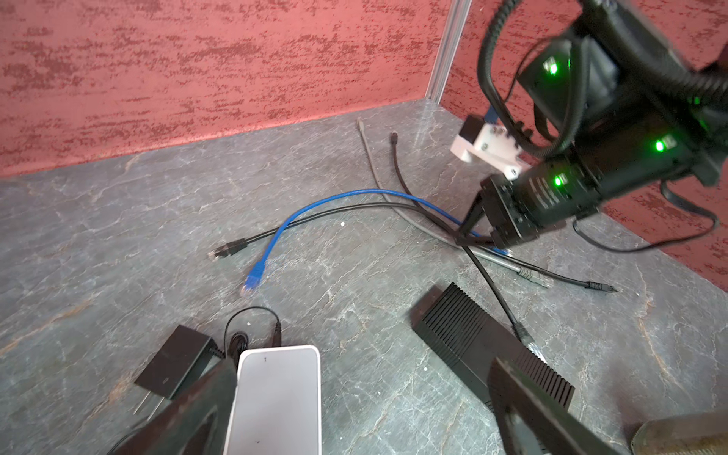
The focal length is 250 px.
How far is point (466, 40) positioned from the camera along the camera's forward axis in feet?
2.139

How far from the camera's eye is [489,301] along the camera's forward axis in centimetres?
32.5

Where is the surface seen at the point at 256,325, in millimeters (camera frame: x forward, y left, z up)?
(269, 110, -98)

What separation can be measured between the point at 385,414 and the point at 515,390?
0.634 ft

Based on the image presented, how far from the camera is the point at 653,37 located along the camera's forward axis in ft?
0.522

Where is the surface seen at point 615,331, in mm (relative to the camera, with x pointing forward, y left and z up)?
(320, -319, -124)

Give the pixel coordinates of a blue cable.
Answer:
[313, 205]

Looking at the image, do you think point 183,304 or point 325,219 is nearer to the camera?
point 183,304

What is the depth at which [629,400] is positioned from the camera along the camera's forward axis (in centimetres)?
26.9

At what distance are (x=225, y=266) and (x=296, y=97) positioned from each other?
0.382 metres

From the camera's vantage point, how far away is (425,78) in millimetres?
720

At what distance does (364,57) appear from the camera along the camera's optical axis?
0.572 m

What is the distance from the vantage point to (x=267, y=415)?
203 millimetres

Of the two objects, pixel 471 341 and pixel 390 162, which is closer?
pixel 471 341

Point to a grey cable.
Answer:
(368, 157)

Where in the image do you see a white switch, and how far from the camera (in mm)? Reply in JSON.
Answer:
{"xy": [276, 402], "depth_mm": 210}

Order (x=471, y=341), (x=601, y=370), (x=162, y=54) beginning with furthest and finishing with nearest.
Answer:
(x=162, y=54) → (x=601, y=370) → (x=471, y=341)

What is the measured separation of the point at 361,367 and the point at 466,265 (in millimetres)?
195

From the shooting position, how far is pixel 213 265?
1.005 ft

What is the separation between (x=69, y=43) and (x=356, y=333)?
0.497m
